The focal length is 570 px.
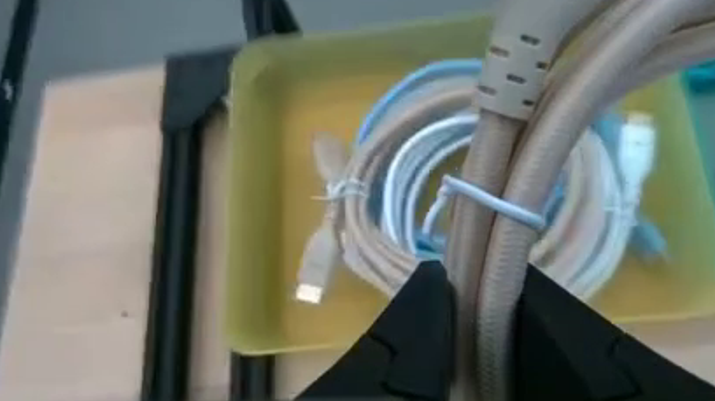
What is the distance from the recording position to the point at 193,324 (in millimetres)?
362

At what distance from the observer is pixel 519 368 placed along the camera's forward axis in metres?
0.088

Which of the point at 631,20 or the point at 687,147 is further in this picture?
the point at 687,147

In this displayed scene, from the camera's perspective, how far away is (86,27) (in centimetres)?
163.5

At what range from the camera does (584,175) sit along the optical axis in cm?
30.3

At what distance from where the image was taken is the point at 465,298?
8.9cm

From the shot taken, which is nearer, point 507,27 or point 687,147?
point 507,27

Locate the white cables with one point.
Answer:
(465, 211)

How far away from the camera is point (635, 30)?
0.077 meters

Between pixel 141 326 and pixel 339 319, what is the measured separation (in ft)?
0.405

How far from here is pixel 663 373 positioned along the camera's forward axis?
6.1 cm

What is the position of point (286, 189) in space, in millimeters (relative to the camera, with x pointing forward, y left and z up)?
(391, 47, 7)

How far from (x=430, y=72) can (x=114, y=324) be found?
252 mm

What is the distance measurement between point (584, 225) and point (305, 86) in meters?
0.204

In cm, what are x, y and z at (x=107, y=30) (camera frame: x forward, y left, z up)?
(161.4, 67.9, 46.7)

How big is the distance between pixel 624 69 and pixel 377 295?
0.927 feet

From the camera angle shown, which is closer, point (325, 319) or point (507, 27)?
point (507, 27)

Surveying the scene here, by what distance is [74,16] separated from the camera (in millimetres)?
1657

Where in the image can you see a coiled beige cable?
[591,90]
